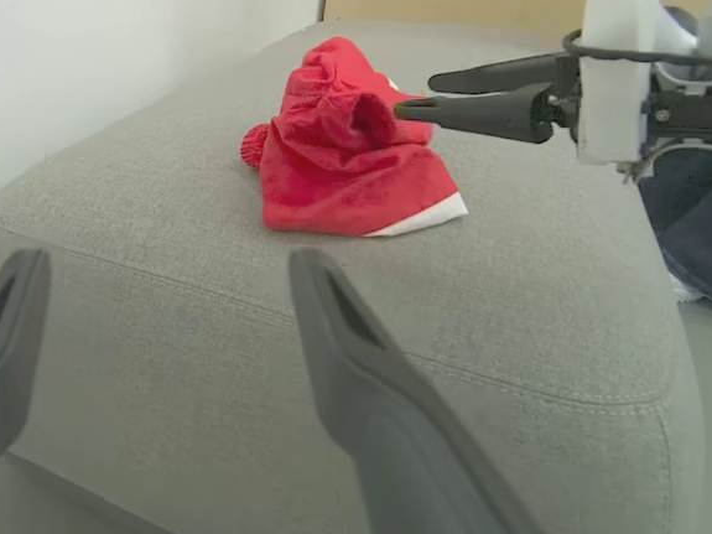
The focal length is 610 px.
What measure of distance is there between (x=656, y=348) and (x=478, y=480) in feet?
1.207

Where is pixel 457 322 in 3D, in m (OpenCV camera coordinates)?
(0.055, 0.031, 0.386)

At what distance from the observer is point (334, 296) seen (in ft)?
0.313

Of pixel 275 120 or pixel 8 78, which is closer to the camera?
pixel 275 120

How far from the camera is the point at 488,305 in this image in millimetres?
394

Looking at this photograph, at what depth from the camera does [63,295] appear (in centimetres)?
40.4

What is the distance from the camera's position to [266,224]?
0.410m

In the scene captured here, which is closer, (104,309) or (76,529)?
(104,309)

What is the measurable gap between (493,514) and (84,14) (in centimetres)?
90.0

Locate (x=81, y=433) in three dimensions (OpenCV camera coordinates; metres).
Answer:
(-0.200, 0.127, 0.437)

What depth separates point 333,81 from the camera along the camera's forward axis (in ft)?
1.266

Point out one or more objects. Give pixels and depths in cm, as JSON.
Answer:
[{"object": "seat", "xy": [183, 310], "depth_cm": 38.9}]

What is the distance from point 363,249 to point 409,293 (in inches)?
1.61

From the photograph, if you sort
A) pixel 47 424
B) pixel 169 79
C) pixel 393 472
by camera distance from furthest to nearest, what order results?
pixel 169 79
pixel 47 424
pixel 393 472

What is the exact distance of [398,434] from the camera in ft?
0.252

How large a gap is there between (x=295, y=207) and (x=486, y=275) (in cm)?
12.3

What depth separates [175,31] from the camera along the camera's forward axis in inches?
41.01

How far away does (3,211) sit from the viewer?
430mm
